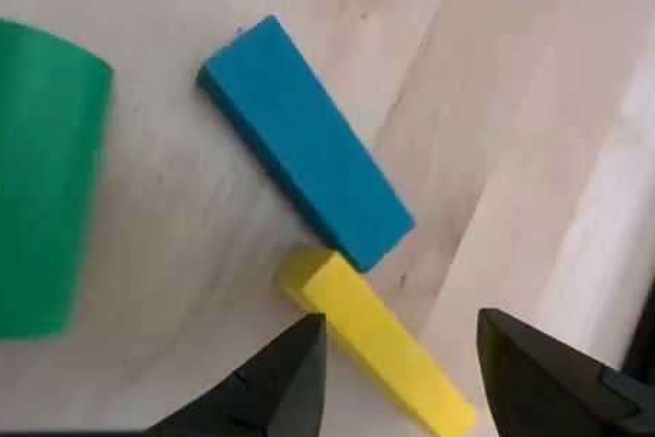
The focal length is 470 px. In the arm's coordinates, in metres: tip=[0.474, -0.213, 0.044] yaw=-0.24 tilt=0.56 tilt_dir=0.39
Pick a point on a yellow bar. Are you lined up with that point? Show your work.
Yellow bar: pixel (322, 282)
Where the gripper would land: (357, 313)
Error right in the picture ≈ -0.010 m
Error up in the picture ≈ 0.009 m
Picture right, in the arm's axes = (cos(yaw), sin(yaw)) = (cos(-0.24), sin(-0.24)) = (0.971, -0.238)
Picture up, in the arm's axes = (-sin(yaw), cos(yaw)) = (0.238, 0.971)
Move = error right × picture right + error up × picture up = -0.010 × (0.971, -0.238) + 0.009 × (0.238, 0.971) = (-0.008, 0.011) m
Target = tip + move = (0.474, -0.213) + (-0.008, 0.011) = (0.466, -0.202) m
Length of the move = √((-0.008)² + 0.011²) = 0.014 m
Lined up (within 0.02 m)? 0.014 < 0.02, so yes
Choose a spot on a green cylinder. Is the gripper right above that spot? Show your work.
Green cylinder: pixel (25, 89)
Where the gripper would land: (357, 313)
Error right in the picture ≈ -0.074 m
Error up in the picture ≈ 0.050 m
Picture right, in the arm's axes = (cos(yaw), sin(yaw)) = (cos(-0.24), sin(-0.24)) = (0.971, -0.238)
Picture up, in the arm's axes = (-sin(yaw), cos(yaw)) = (0.238, 0.971)
Move = error right × picture right + error up × picture up = -0.074 × (0.971, -0.238) + 0.050 × (0.238, 0.971) = (-0.060, 0.066) m
Target = tip + move = (0.474, -0.213) + (-0.060, 0.066) = (0.414, -0.147) m
Length of the move = √((-0.060)² + 0.066²) = 0.089 m
Lined up (within 0.02 m)? 0.089 ≥ 0.02, so no
